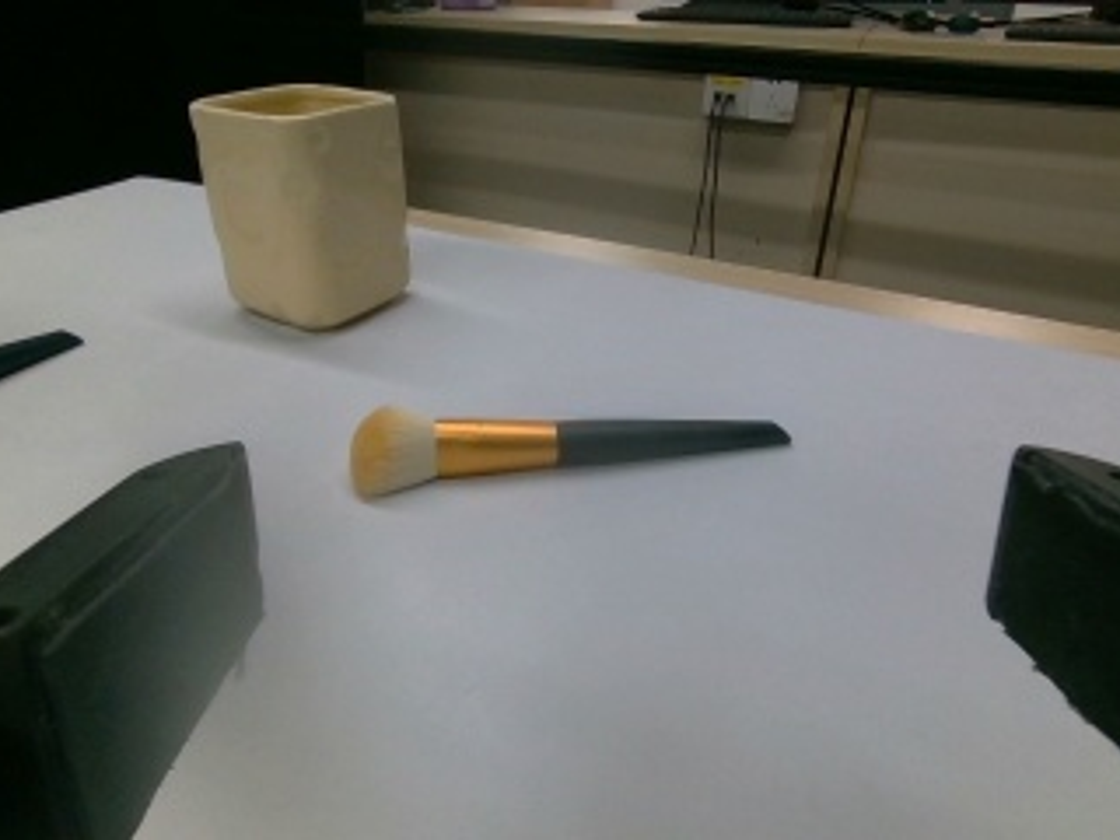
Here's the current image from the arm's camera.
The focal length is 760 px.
The gold ferrule located at (x=488, y=446) is at a depth of 28.6cm.
Of the cup located at (x=295, y=141) and the makeup brush located at (x=411, y=449), the lower depth value goes to the makeup brush.
The real-world width of the cup located at (x=295, y=141) is close to 9.9cm.
